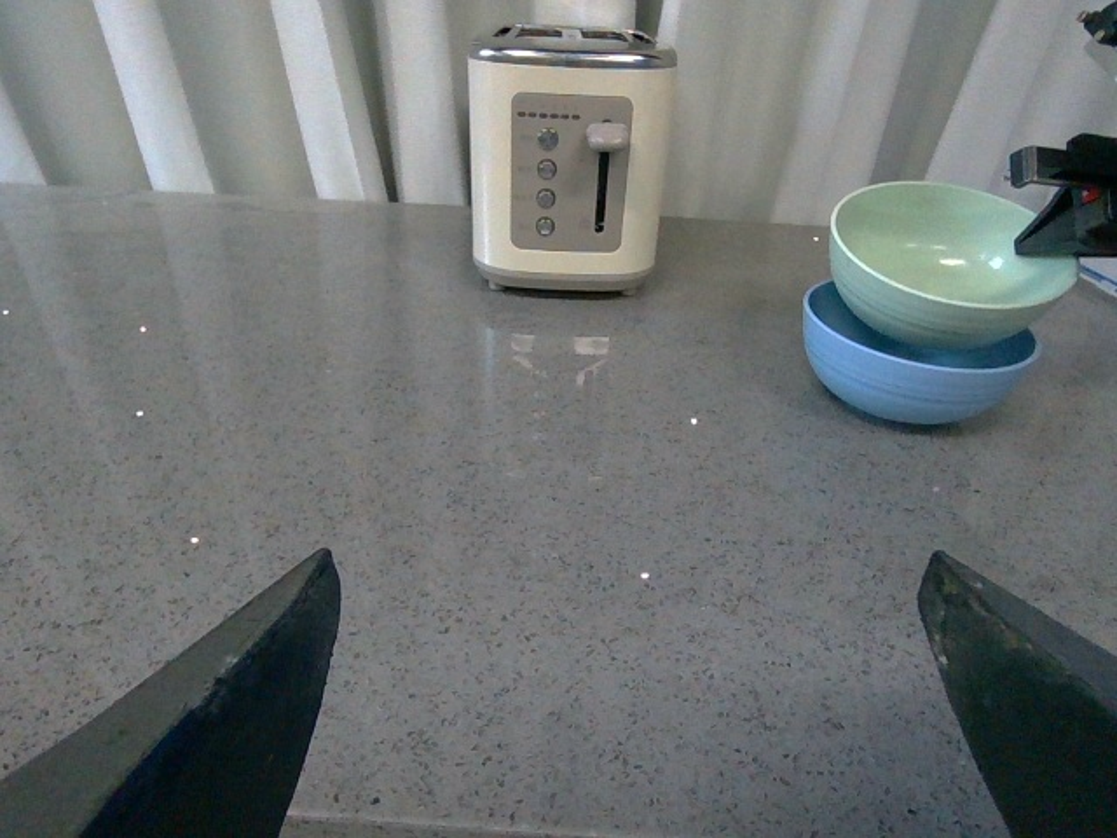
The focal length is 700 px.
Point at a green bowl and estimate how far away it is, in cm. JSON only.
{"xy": [929, 269], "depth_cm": 45.9}
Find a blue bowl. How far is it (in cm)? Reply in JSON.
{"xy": [890, 379], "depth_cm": 38.0}
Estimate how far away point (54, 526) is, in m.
0.325
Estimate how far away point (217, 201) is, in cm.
80.1
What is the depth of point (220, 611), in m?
0.284
